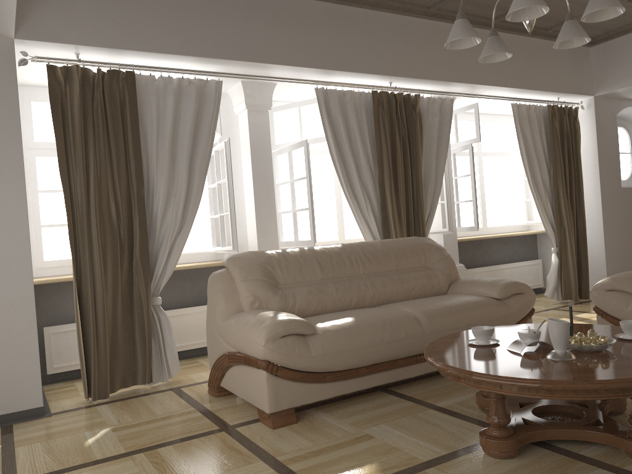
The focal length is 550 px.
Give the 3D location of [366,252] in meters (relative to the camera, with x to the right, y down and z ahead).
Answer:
(0.37, 0.11, 3.94)

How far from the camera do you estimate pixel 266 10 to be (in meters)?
4.18

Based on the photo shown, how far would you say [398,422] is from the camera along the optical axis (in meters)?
2.77

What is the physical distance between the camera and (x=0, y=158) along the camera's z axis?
3264 millimetres

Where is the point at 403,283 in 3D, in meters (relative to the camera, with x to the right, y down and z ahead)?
(0.63, 0.33, 3.90)

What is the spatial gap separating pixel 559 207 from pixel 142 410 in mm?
4825

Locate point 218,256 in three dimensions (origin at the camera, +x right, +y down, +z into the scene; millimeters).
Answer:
(-891, 177, 4984)

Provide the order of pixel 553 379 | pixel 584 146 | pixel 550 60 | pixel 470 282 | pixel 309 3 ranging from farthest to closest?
pixel 584 146
pixel 550 60
pixel 309 3
pixel 470 282
pixel 553 379

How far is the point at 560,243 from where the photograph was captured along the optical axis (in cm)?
604

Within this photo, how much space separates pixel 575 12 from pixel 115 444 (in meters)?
5.33

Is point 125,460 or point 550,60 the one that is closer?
point 125,460

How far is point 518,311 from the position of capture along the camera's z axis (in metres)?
3.70

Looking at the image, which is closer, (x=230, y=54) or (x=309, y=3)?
(x=230, y=54)

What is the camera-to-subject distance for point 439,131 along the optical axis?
5322mm

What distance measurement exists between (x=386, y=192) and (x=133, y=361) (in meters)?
2.49

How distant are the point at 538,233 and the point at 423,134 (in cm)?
248

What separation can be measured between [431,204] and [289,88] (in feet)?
5.65

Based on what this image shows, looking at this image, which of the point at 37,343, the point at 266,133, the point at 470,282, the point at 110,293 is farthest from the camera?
the point at 266,133

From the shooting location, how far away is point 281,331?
2829 millimetres

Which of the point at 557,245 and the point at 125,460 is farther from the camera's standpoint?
the point at 557,245

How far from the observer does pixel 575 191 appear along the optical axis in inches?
244

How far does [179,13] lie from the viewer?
3.84 metres

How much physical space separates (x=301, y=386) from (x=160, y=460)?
0.78 metres
